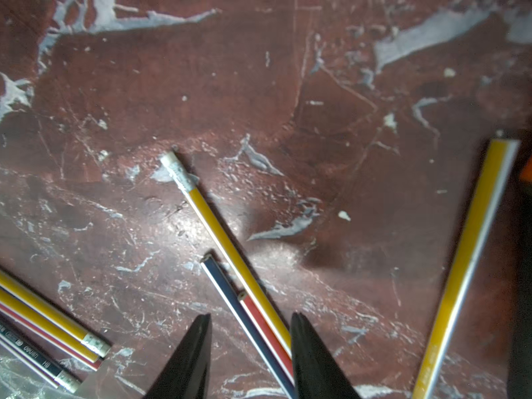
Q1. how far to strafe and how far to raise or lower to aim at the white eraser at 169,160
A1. Left: 41 mm / up: 53 mm

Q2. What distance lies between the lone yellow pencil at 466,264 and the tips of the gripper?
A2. 93 mm

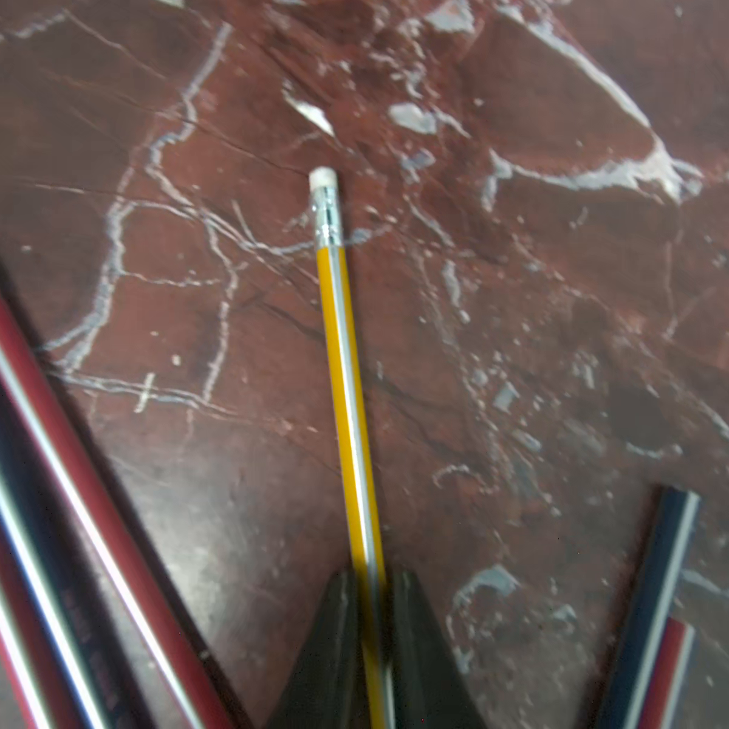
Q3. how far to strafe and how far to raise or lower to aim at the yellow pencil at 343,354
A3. Left: 8 mm / up: 43 mm

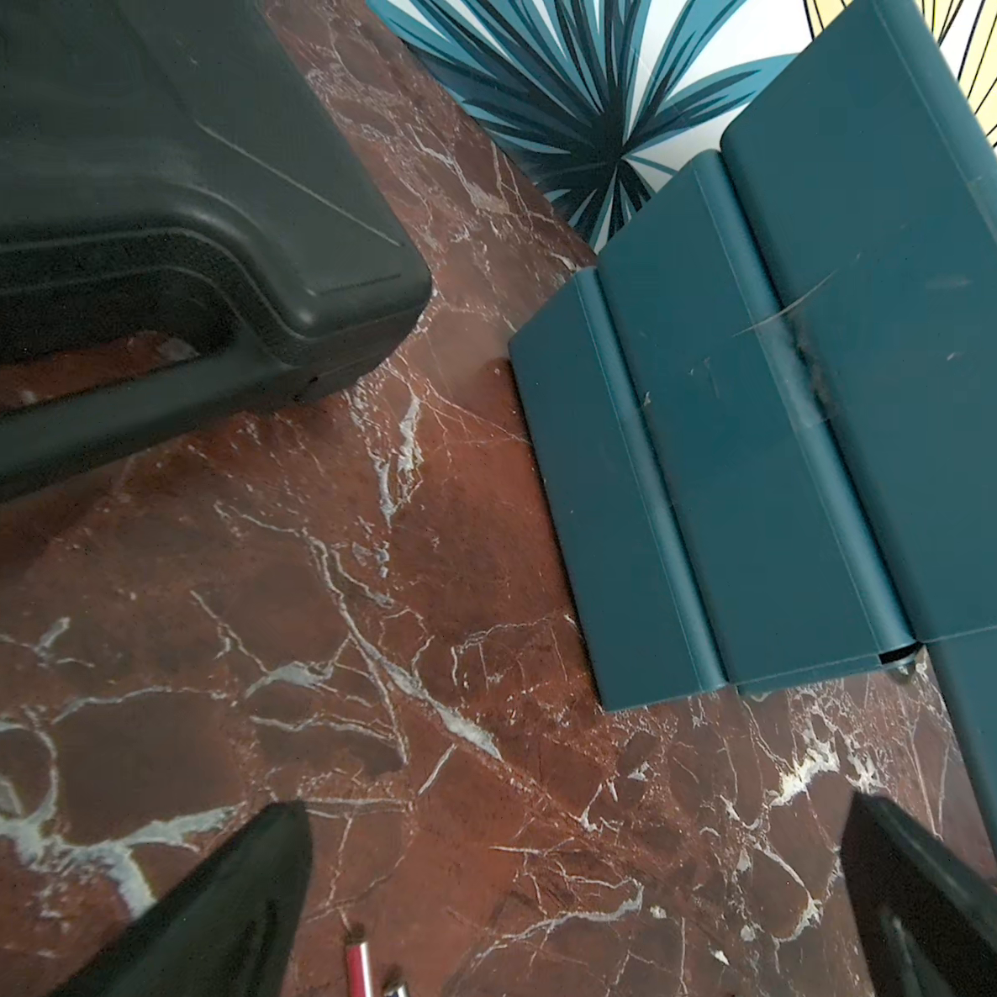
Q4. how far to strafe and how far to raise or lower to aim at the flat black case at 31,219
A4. Left: 132 mm / up: 84 mm

